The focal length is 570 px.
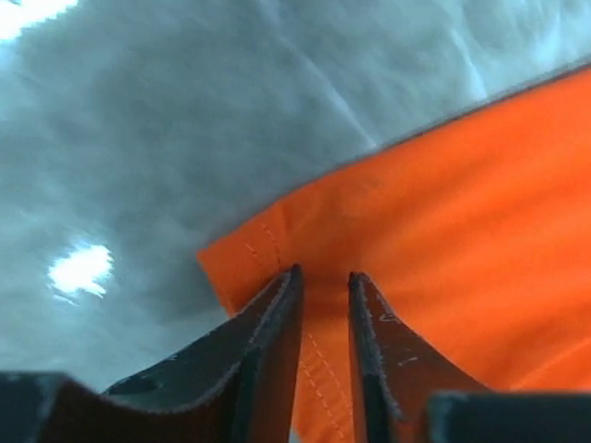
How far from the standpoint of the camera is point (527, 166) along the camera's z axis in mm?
155

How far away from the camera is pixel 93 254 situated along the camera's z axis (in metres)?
0.140

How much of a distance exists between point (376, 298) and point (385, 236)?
0.038 meters

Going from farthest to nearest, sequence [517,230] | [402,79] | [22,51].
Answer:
[517,230]
[402,79]
[22,51]

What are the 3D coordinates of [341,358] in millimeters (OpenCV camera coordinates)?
(14, 40, 167)

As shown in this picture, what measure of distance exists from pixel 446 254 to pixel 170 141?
0.081m

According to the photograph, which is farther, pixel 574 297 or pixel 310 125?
pixel 574 297

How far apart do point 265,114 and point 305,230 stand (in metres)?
0.032

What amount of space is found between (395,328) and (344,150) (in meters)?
0.057

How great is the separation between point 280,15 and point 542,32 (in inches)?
2.72

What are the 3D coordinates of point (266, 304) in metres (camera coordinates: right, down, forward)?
(-0.006, 0.017, 0.115)

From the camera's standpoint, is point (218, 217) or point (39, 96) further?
point (218, 217)

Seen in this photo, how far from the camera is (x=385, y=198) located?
150 mm

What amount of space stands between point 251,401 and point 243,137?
0.246 ft

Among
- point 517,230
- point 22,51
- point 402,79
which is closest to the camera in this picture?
point 22,51

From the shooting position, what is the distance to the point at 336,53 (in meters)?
0.133

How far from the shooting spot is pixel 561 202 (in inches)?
6.34

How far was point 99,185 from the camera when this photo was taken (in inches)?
5.25

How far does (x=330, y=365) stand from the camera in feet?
0.550

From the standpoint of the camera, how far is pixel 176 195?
139 mm

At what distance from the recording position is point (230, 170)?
13.9 centimetres

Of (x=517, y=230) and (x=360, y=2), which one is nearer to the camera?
(x=360, y=2)

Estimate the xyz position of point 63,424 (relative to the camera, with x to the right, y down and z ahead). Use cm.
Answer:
(-1.4, 1.2, 3.5)
